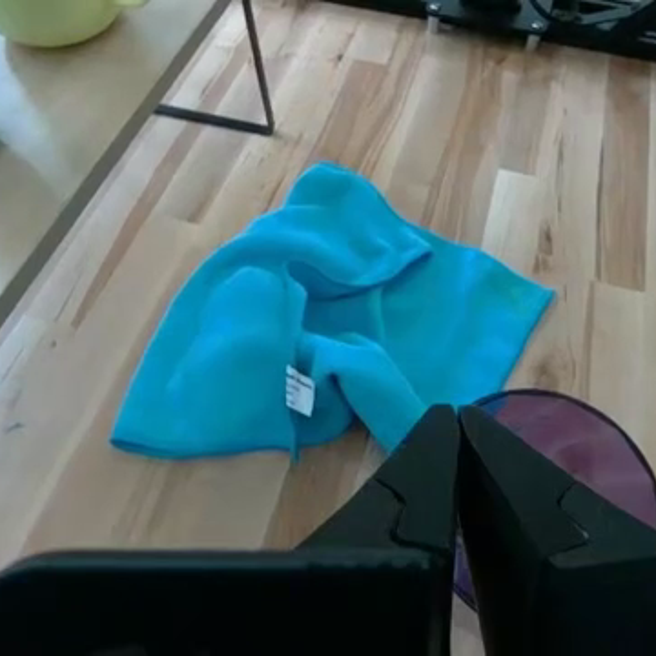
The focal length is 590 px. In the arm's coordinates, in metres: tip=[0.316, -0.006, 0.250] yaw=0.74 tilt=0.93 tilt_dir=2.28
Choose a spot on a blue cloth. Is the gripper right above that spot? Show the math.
Blue cloth: pixel (339, 294)
Going straight down, the gripper lands at: (409, 624)
Error right in the picture ~ -0.050 m
Error up in the picture ~ 0.206 m
Picture right, in the arm's axes = (cos(yaw), sin(yaw)) = (cos(0.74), sin(0.74)) = (0.738, 0.674)
Picture up, in the arm's axes = (-sin(yaw), cos(yaw)) = (-0.674, 0.738)
Move = error right * picture right + error up * picture up = -0.050 * (0.738, 0.674) + 0.206 * (-0.674, 0.738) = (-0.176, 0.118) m
Goal = tip + move = (0.316, -0.006) + (-0.176, 0.118) = (0.140, 0.112) m
Length of the move = sqrt((-0.176)**2 + 0.118**2) = 0.212 m
Lined up (within 0.02 m)? 0.212 >= 0.02, so no
